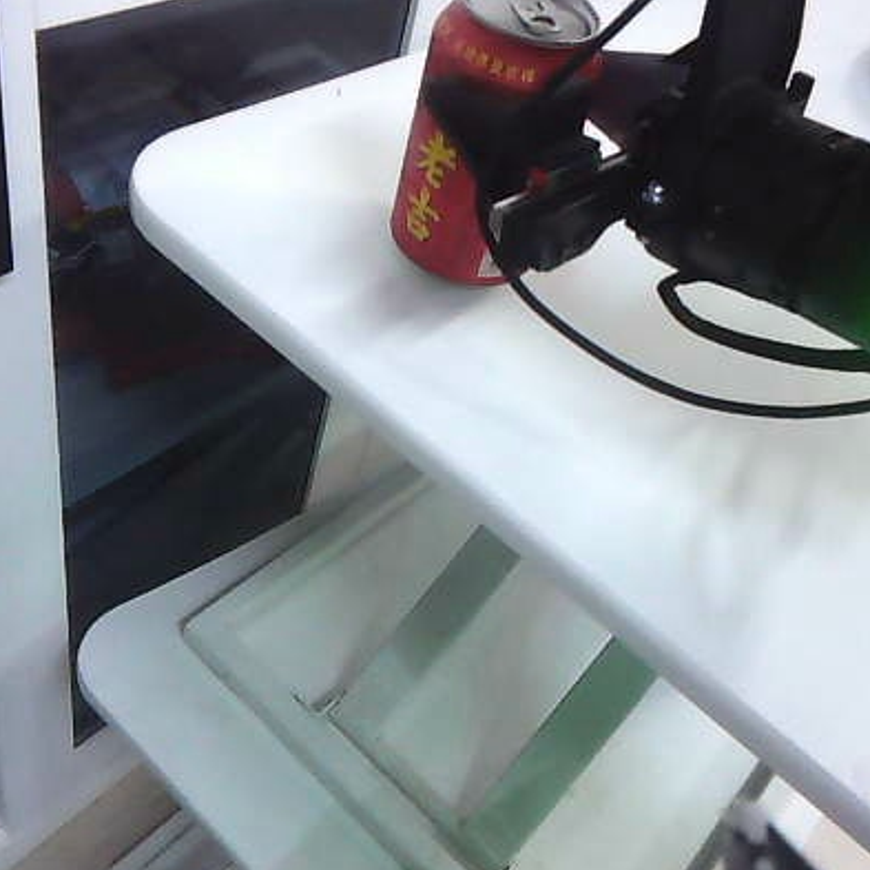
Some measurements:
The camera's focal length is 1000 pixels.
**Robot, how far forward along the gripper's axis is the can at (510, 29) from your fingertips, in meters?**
0.308 m

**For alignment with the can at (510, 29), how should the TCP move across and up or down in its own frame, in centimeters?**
Right: 3.3 cm, then up: 2.9 cm

